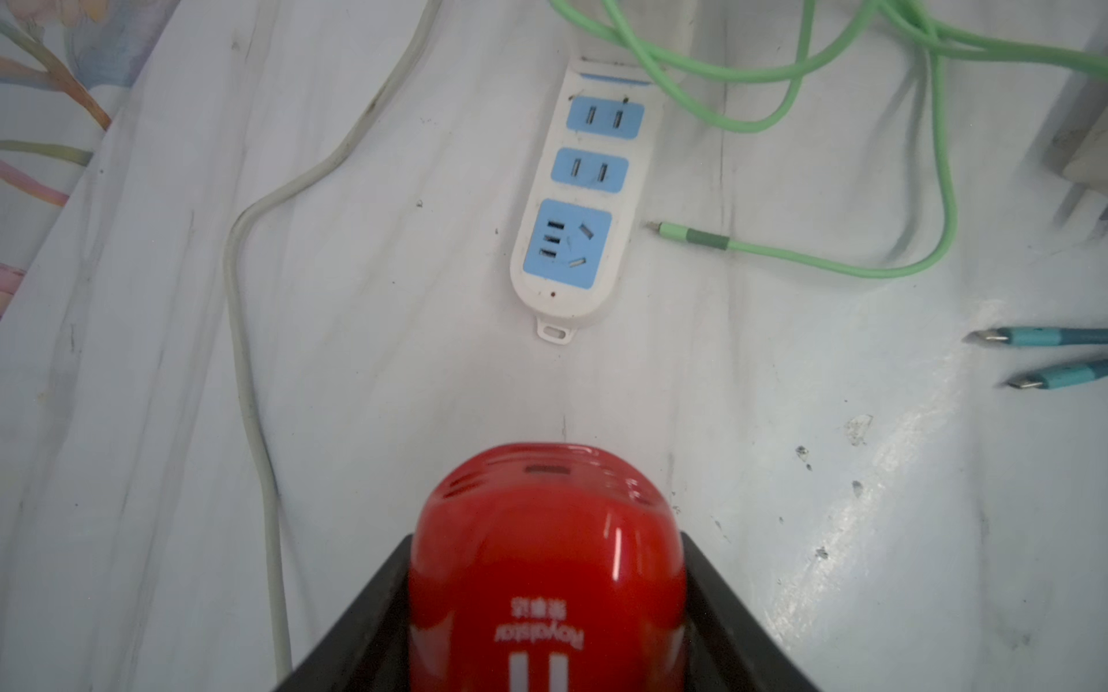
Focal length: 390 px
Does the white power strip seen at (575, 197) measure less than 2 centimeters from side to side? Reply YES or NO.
NO
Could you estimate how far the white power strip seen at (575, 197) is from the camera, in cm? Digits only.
17.4
